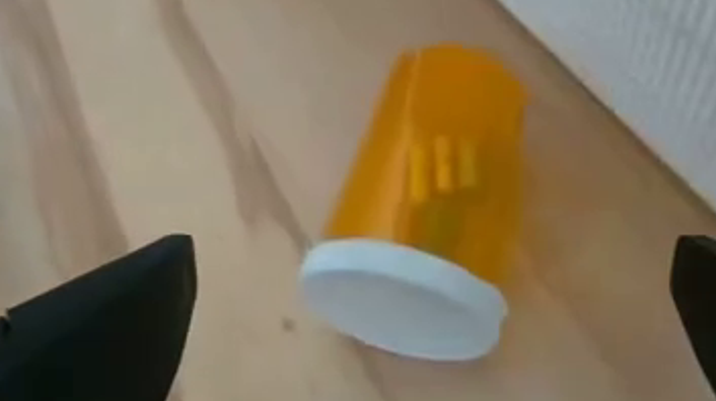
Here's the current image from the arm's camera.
the point at (309, 393) distance to camera = 6.6 inches
depth reading for the point at (301, 391) = 6.6 inches
closest between the point at (443, 197) and the point at (289, 321) = the point at (443, 197)
the point at (23, 371) camera distance = 2.6 inches
depth of the point at (487, 264) = 5.7 inches
